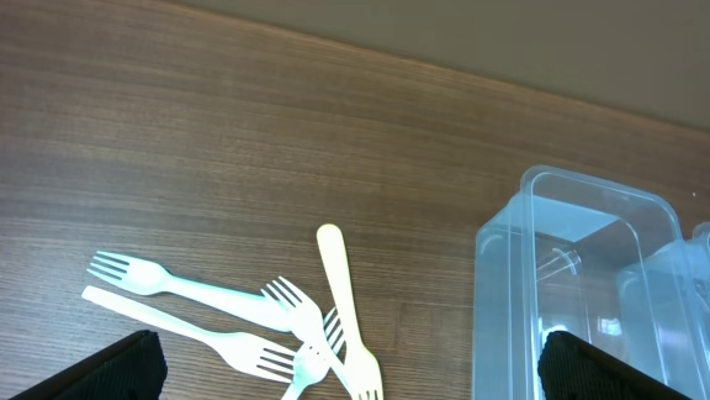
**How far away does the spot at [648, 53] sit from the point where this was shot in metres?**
0.430

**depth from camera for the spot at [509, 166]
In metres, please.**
0.428

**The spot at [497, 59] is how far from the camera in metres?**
0.460

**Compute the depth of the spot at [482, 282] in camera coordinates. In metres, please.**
0.340

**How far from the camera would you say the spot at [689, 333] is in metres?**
0.286

